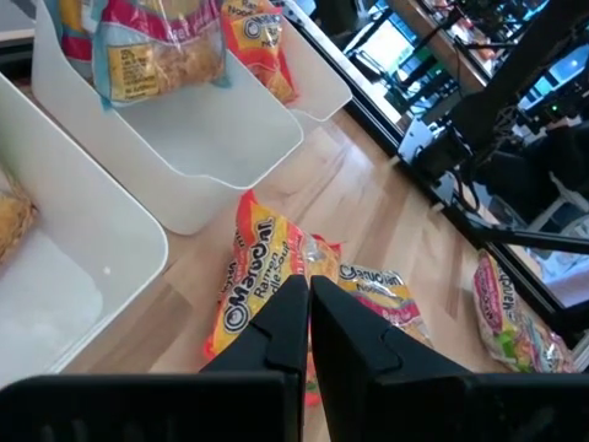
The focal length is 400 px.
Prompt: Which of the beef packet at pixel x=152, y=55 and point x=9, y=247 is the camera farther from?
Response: beef packet at pixel x=152, y=55

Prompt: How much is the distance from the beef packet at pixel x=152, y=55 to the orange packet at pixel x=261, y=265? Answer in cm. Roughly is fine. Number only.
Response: 17

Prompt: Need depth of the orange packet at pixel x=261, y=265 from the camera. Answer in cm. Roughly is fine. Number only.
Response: 30

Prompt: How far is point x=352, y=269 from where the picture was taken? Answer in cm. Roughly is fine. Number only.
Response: 39

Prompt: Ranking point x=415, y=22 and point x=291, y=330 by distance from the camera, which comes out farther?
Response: point x=415, y=22

